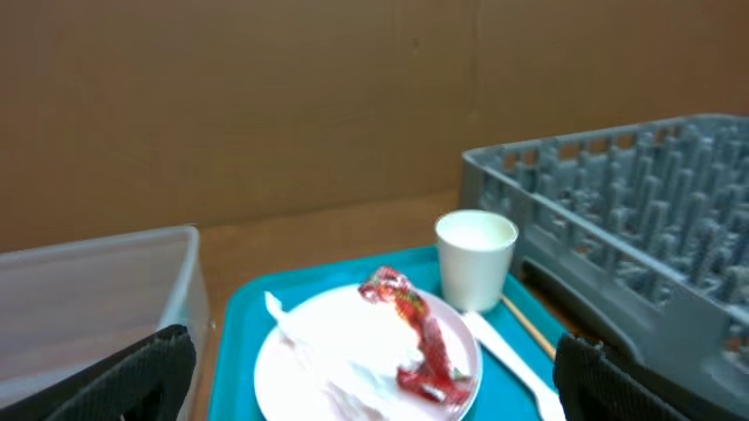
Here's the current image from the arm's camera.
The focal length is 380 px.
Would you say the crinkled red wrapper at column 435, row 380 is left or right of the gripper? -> Right
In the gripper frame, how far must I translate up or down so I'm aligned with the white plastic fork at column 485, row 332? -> Down: 7.1 inches
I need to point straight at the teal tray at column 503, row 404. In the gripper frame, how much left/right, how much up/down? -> Right: 3.9 inches / down: 7.4 inches
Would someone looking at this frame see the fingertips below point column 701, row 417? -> No
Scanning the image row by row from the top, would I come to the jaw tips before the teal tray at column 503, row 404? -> Yes
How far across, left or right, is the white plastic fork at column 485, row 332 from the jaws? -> Right: 4.0 inches
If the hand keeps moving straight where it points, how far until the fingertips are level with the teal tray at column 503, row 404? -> ~4.9 inches
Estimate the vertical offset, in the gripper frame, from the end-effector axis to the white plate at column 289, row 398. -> Down: 7.7 inches
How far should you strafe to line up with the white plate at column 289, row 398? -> Left: 2.7 inches
